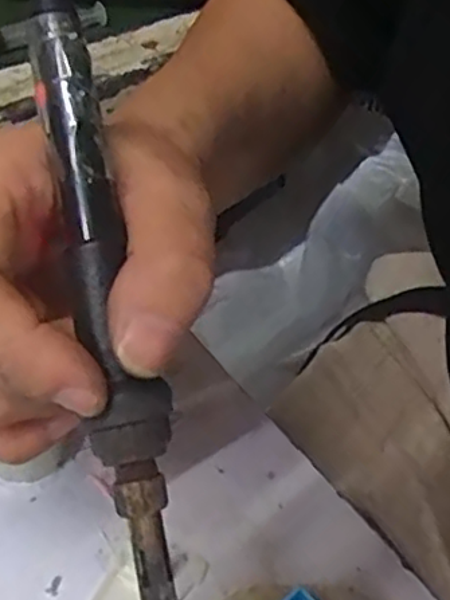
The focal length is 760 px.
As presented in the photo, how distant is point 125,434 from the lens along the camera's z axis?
0.180 meters

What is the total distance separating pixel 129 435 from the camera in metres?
0.181

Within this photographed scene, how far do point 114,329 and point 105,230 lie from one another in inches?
1.11

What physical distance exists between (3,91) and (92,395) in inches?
12.49

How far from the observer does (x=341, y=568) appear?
27.1cm

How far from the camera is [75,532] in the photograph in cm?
28.1

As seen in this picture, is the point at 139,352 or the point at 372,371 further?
the point at 372,371

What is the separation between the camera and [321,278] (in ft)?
2.503

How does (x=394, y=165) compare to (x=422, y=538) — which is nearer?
(x=422, y=538)

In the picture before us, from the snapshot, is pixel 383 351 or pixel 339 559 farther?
pixel 383 351

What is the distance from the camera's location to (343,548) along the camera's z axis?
0.276 m

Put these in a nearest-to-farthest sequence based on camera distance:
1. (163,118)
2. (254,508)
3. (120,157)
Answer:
(120,157) → (163,118) → (254,508)

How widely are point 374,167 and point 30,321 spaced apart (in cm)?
66.2

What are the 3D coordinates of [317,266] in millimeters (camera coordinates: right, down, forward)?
(95, -34, 774)

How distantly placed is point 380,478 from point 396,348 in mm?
78

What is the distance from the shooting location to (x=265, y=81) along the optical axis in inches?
12.94

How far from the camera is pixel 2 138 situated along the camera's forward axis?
7.66 inches

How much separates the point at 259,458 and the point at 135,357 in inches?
5.43

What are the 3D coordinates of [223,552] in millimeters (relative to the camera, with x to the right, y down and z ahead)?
(0, 89, 272)

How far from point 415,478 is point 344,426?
42 mm

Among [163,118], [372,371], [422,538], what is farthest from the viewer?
[372,371]

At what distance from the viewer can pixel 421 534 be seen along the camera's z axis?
13.32 inches

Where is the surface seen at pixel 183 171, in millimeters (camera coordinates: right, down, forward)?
(-12, -36, 210)
